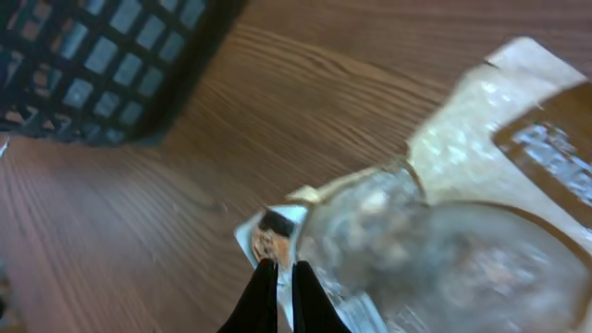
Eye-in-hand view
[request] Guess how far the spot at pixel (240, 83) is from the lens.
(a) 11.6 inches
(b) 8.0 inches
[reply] a
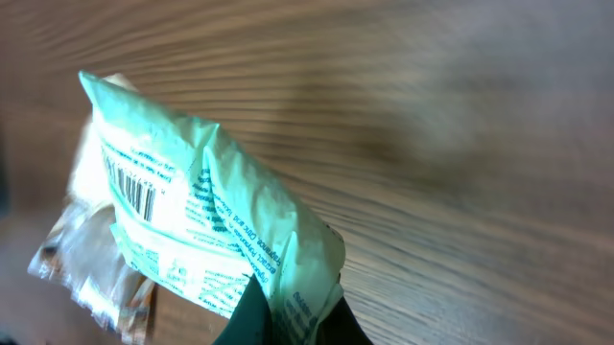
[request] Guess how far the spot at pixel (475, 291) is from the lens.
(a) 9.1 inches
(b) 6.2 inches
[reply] b
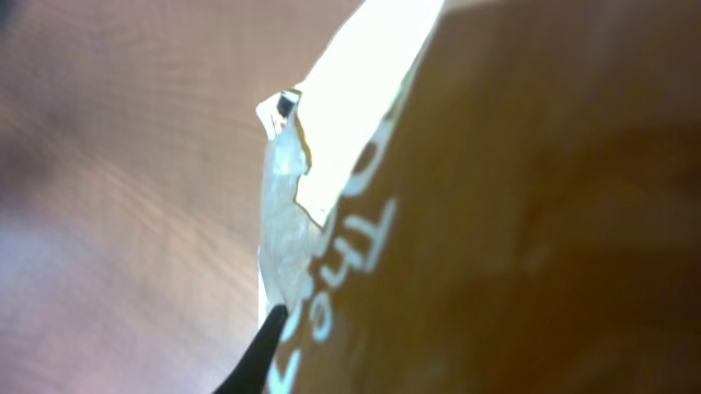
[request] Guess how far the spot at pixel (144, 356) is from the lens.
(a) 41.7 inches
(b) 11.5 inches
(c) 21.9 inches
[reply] b
